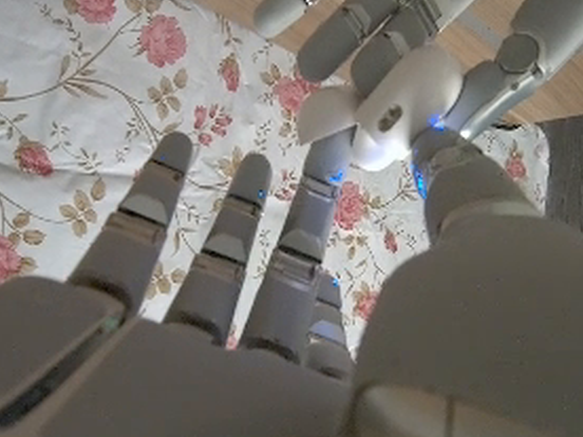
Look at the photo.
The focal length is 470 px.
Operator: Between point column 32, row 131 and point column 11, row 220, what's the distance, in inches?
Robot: 3.9
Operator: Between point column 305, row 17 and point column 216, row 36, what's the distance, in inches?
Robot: 5.2
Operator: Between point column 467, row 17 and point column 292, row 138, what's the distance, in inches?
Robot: 11.7
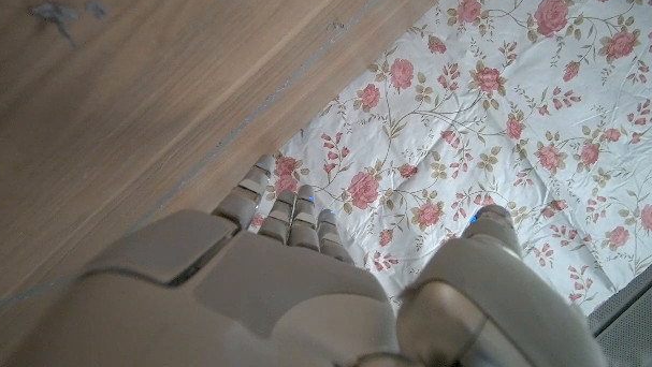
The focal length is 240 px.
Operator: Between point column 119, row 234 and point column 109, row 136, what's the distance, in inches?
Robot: 7.5
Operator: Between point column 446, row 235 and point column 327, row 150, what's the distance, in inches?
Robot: 14.5
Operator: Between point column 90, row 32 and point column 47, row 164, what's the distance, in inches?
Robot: 3.6
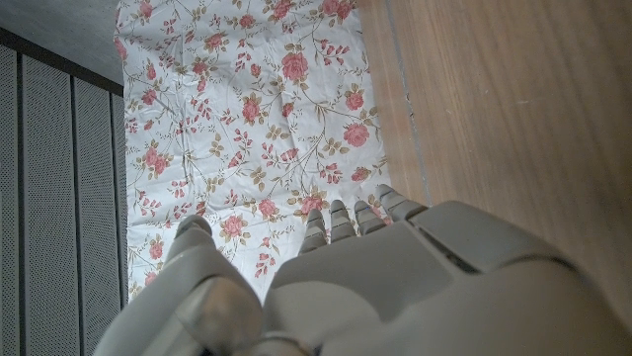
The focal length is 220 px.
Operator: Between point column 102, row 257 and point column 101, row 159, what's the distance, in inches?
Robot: 20.6
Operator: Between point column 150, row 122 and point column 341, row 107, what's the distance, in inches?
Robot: 26.0
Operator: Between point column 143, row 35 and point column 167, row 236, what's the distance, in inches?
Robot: 27.9
